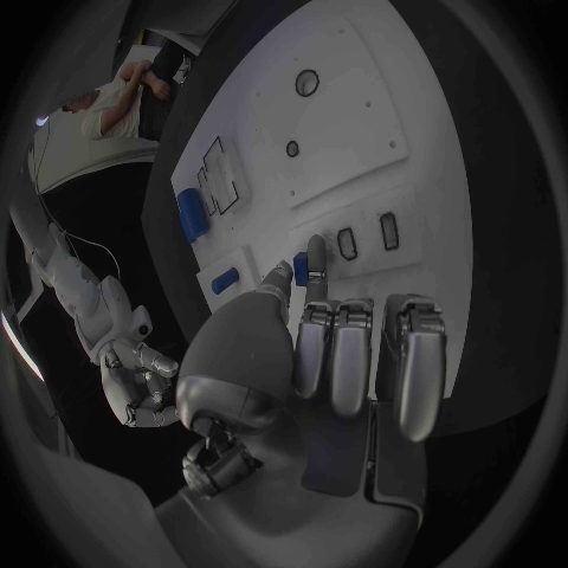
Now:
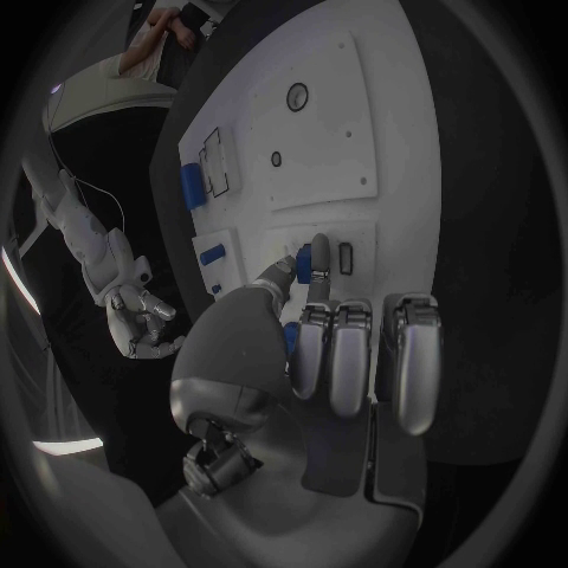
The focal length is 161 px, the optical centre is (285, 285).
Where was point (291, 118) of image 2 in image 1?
[303, 104]
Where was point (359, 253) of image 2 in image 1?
[403, 221]
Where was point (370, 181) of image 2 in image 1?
[400, 142]
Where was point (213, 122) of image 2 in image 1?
[210, 140]
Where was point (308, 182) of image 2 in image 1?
[334, 161]
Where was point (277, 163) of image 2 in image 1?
[294, 153]
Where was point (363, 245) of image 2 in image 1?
[406, 210]
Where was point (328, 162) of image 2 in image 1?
[352, 135]
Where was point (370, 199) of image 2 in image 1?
[400, 163]
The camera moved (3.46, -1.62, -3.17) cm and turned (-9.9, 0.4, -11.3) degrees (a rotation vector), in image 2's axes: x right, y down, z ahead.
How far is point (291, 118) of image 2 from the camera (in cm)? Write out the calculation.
Same point in image 1: (303, 104)
Lens distortion: too large to triangulate
Depth by eye ≈ 11.2 cm
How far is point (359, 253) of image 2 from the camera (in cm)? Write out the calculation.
Same point in image 1: (403, 221)
Lens distortion: too large to triangulate
Depth by eye ≈ 12.4 cm
